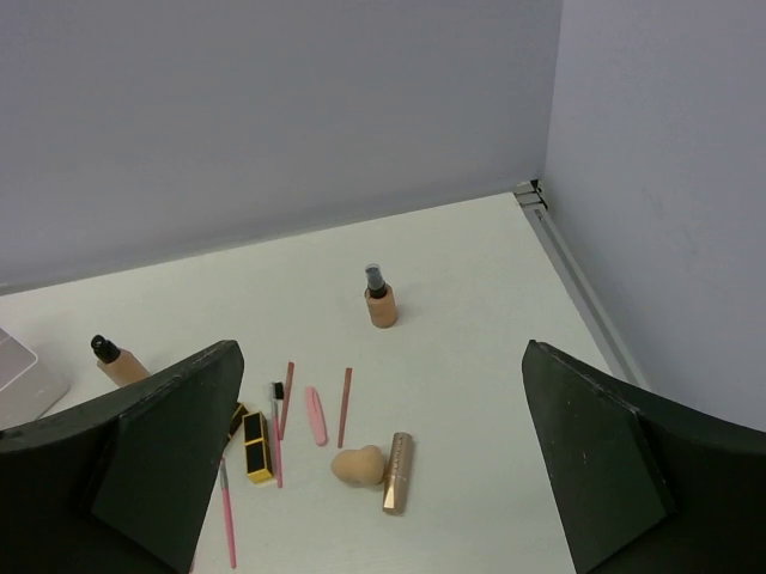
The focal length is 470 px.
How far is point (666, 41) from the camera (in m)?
0.433
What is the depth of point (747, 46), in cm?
34.8
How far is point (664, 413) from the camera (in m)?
0.085
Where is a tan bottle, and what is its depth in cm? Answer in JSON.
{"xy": [115, 361], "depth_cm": 56.9}
